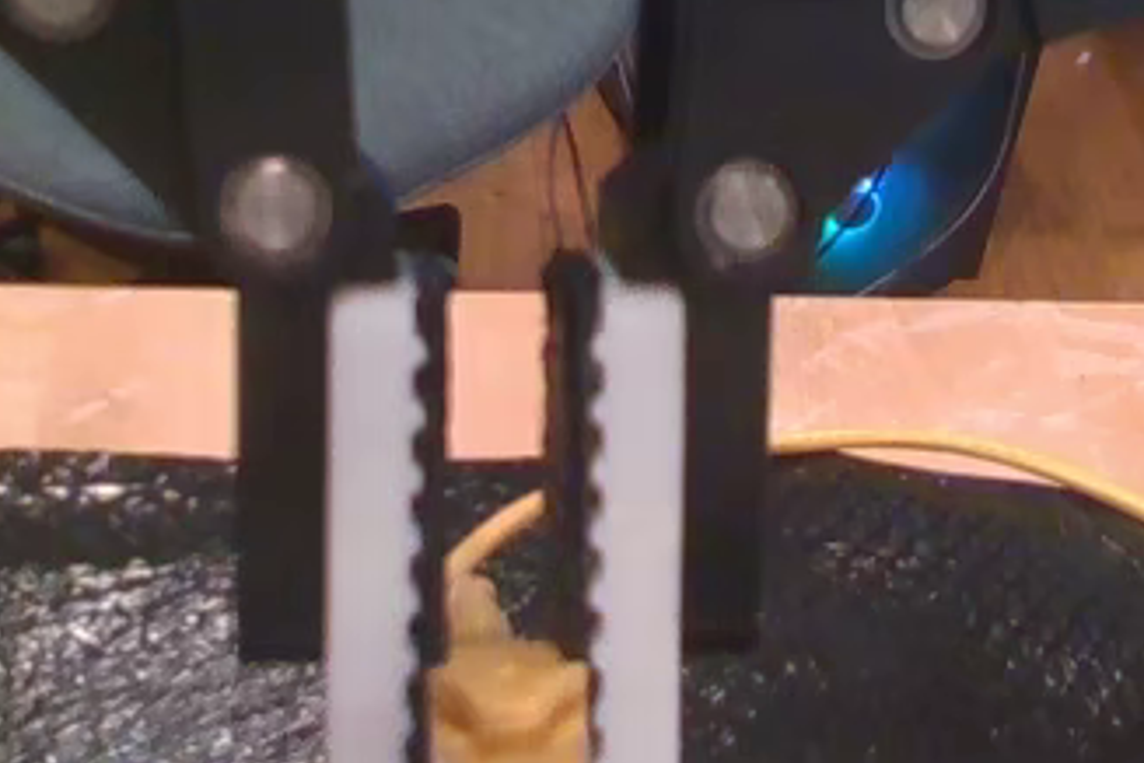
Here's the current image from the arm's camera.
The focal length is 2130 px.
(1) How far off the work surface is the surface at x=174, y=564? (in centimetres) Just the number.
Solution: 7.9
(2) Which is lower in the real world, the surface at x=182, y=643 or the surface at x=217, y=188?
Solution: surface at x=182, y=643
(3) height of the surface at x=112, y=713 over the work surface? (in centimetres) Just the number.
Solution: 7.6
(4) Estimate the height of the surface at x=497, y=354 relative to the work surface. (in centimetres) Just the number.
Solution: 0.0
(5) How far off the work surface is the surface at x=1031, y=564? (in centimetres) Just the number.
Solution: 7.5
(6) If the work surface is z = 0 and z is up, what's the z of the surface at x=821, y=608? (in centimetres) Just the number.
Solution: 7.6
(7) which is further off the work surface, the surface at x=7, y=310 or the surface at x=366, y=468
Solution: surface at x=366, y=468
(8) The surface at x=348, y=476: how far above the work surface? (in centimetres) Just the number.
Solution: 33.7
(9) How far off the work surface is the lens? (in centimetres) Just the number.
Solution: 43.4
